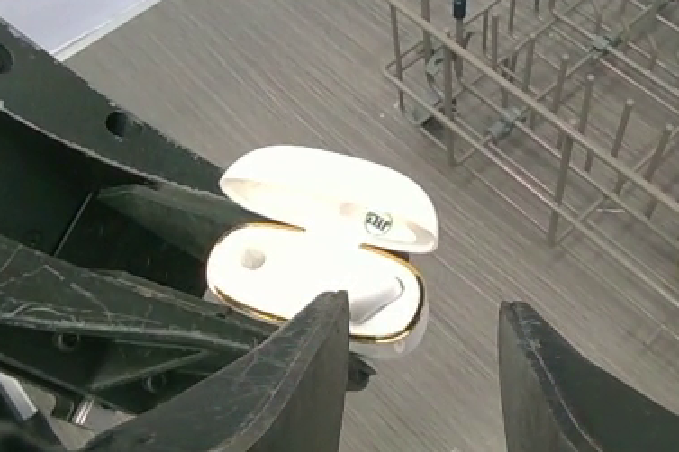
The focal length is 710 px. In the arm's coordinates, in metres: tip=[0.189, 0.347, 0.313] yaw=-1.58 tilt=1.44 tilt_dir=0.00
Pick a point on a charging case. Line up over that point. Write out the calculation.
Charging case: pixel (348, 216)
Spot straight below the gripper: (424, 347)
Gap right in the image: about -0.016 m
Gap up in the image: about 0.027 m
Image right, in the arm's axes = (cos(yaw), sin(yaw)) = (cos(-1.58), sin(-1.58)) = (-0.009, -1.000)
Image up, in the arm's axes = (-sin(yaw), cos(yaw)) = (1.000, -0.009)
Move = gap right * image right + gap up * image up = -0.016 * (-0.009, -1.000) + 0.027 * (1.000, -0.009) = (0.027, 0.016) m
New position = tip + move = (0.189, 0.347) + (0.027, 0.016) = (0.216, 0.363) m
Length of the move = sqrt(0.027^2 + 0.016^2) = 0.031 m
Lined up to begin with (within 0.02 m)? 0.031 >= 0.02, so no
